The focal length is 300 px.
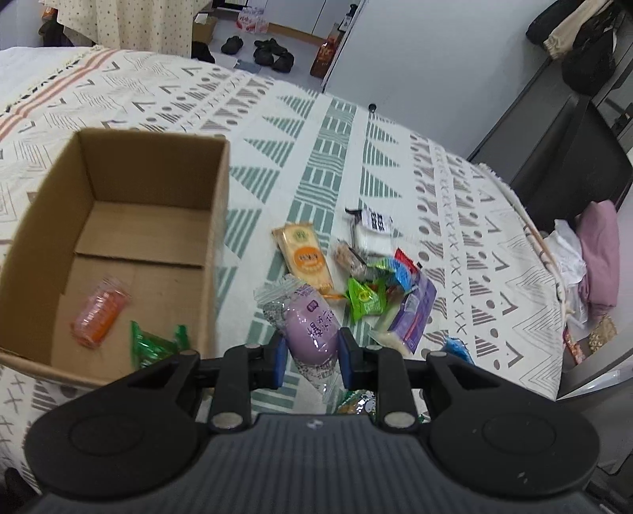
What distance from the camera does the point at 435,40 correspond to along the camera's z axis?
1003mm

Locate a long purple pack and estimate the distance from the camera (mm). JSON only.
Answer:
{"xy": [414, 312], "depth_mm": 278}

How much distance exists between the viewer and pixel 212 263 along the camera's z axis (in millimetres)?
172

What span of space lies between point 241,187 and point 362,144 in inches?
9.78

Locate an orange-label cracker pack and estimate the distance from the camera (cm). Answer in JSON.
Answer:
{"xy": [307, 257], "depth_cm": 28.0}

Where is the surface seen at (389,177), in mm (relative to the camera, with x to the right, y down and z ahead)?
(121, -136, 445)

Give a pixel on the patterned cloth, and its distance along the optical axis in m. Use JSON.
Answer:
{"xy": [336, 166], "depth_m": 0.418}

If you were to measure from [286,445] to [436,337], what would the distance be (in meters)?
0.30

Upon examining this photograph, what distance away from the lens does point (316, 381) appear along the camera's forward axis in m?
0.13

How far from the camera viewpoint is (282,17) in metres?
1.87

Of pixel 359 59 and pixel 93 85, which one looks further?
pixel 359 59

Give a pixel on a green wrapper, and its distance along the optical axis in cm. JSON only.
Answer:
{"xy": [152, 346], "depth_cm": 17.5}

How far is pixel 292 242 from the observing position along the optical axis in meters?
0.29

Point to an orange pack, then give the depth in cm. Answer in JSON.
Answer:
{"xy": [101, 314], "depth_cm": 18.3}

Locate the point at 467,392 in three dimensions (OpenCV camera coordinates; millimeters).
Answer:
(41, 35, 65)

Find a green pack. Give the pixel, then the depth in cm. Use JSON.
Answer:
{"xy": [366, 301], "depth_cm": 27.2}

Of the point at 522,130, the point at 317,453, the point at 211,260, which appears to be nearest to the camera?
the point at 317,453

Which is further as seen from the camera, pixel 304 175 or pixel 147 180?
pixel 304 175

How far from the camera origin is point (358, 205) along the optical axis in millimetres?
382

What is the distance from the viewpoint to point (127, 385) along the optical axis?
2.62 inches

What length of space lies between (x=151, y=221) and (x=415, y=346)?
28.5 centimetres

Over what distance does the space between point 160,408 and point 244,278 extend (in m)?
0.22

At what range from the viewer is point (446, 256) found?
389 millimetres
